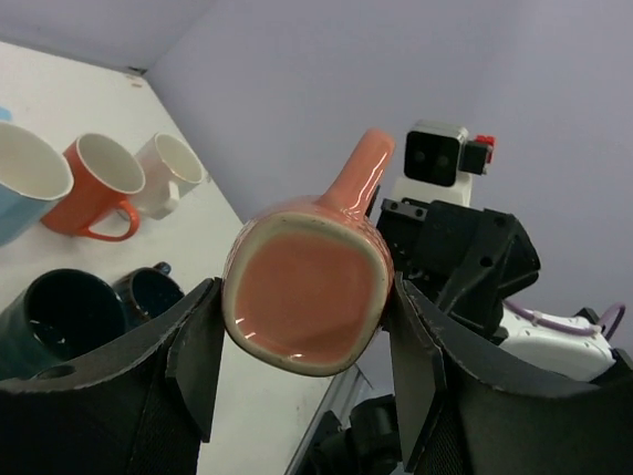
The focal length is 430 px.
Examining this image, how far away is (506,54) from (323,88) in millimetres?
330

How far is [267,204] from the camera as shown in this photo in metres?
0.902

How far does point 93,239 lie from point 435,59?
2.050 ft

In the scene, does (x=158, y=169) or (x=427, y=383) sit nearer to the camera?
(x=427, y=383)

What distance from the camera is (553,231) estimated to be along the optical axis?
0.751m

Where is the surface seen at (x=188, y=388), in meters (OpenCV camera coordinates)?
(-0.030, 0.036, 0.104)

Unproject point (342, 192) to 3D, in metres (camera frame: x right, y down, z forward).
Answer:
(0.008, -0.014, 0.131)

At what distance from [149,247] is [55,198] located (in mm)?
240

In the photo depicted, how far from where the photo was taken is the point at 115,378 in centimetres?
7.2

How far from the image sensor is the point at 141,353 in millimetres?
85

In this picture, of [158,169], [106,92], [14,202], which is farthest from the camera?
[106,92]

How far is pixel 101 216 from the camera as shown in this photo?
0.489 m

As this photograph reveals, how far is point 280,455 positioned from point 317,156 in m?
0.532

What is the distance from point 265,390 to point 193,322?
1.840ft

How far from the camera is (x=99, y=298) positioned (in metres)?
0.400

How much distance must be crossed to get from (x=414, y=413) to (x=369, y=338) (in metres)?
0.031

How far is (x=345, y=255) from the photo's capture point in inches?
4.52

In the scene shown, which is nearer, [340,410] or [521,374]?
[521,374]

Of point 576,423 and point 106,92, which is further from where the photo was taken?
point 106,92

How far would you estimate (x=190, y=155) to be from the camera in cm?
61.1

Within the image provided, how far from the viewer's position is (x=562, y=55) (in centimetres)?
69.8

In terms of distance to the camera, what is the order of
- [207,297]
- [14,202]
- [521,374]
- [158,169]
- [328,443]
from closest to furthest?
[521,374]
[207,297]
[14,202]
[158,169]
[328,443]

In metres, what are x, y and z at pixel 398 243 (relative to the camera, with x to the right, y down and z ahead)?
(0.062, 0.004, 0.321)
